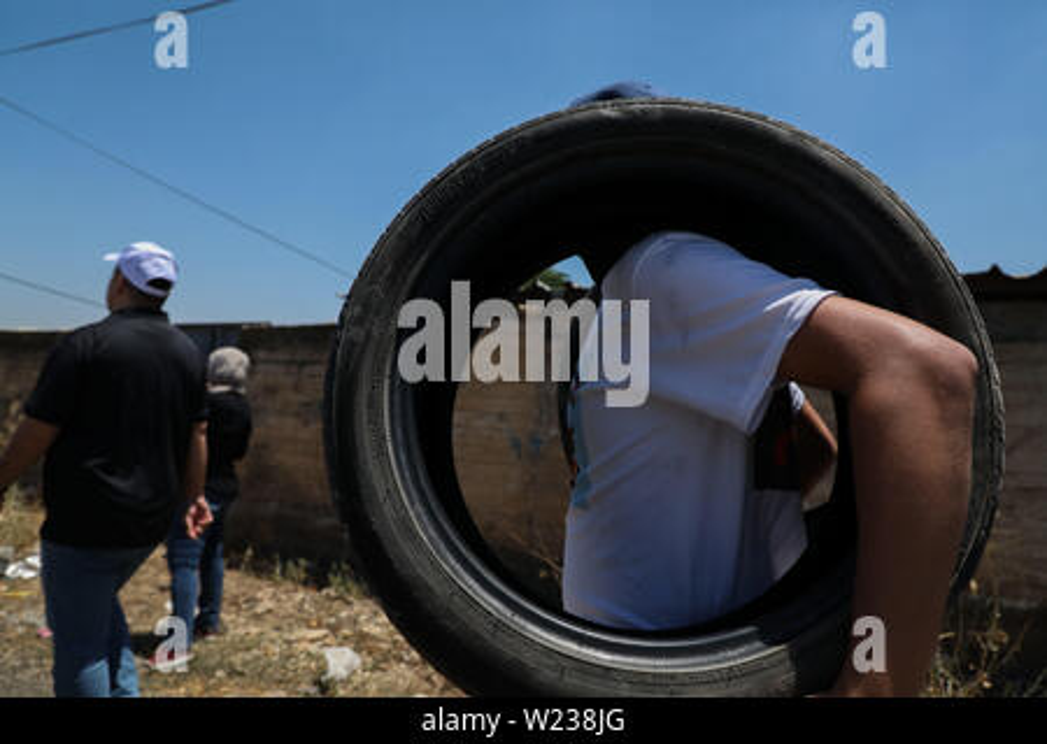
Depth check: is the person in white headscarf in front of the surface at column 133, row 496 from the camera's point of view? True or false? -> False
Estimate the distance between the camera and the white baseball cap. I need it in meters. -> 2.6 m
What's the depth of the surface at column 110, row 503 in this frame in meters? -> 2.4 m
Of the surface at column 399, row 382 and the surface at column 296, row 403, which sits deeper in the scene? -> The surface at column 296, row 403
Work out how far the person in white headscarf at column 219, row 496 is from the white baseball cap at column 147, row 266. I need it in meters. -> 1.7 m
